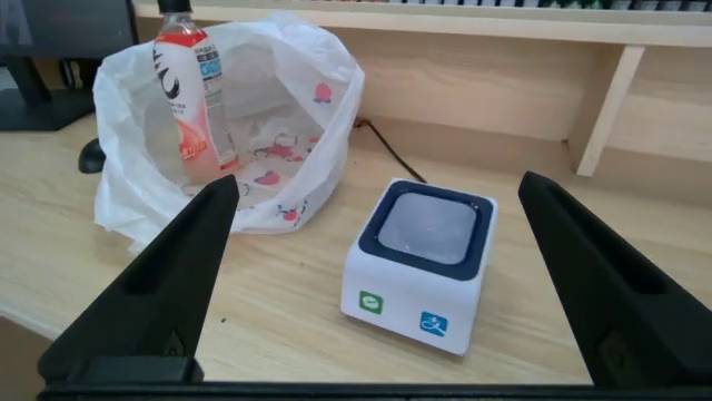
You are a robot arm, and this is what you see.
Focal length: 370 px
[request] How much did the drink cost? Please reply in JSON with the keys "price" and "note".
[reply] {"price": null, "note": "The photo doesn't show what the drink cost, so I can't tell."}
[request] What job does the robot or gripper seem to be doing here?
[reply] It seems to be handling a checkout-style task, perhaps scanning or bagging goods, though no item is in its grip yet.
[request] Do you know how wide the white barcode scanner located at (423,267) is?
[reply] 96 millimetres
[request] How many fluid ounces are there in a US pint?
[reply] 16 US fluid ounces
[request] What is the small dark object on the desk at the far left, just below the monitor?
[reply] It looks like a black computer mouse.
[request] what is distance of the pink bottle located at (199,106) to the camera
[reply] 406 millimetres
